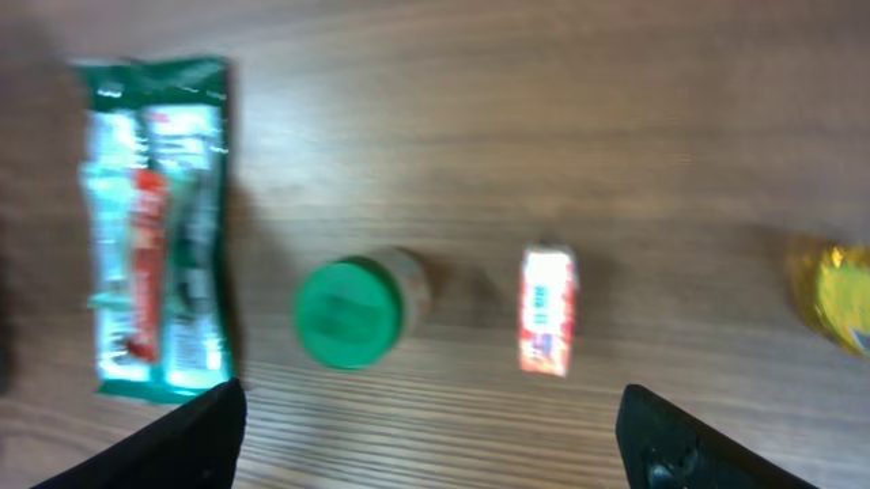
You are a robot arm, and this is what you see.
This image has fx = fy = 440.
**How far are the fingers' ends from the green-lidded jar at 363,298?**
That's about 162 millimeters.

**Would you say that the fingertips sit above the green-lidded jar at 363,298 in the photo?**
No.

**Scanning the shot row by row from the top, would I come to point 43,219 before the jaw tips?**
Yes.

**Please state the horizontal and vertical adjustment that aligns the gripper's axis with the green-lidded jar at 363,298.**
It's 39 millimeters left and 62 millimeters down.

